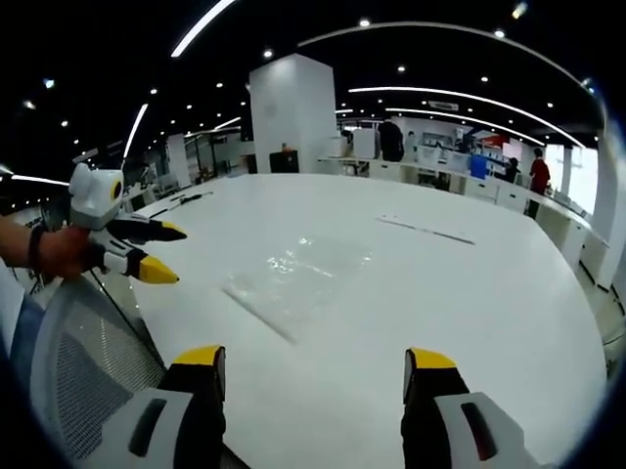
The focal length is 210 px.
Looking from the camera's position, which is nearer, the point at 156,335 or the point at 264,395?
the point at 264,395

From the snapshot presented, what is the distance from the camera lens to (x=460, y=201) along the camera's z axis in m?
0.723

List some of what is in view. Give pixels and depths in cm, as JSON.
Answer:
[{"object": "bag", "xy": [298, 278], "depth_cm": 33.9}, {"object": "counter", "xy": [469, 293], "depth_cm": 26.5}]

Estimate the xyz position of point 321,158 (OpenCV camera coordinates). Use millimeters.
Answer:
(87, -1214, 2628)

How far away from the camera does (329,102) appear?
2.644 m

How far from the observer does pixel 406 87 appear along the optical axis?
3.474m

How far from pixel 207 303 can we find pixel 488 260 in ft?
1.850

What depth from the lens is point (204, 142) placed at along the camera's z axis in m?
4.951

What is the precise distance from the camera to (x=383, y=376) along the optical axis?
0.177 metres

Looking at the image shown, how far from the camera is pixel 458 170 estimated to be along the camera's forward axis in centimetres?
191.4

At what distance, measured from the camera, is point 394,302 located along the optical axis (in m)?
0.275

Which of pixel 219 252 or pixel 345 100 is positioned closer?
pixel 219 252

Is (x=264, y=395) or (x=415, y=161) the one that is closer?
(x=264, y=395)

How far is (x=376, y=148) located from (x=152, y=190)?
5189 mm

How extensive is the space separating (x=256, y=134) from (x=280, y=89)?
32.33 inches

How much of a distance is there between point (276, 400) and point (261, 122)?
10.948ft

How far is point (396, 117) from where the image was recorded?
5.117 meters

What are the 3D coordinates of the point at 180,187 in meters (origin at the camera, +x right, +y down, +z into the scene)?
(-3.915, -1.756, 4.864)
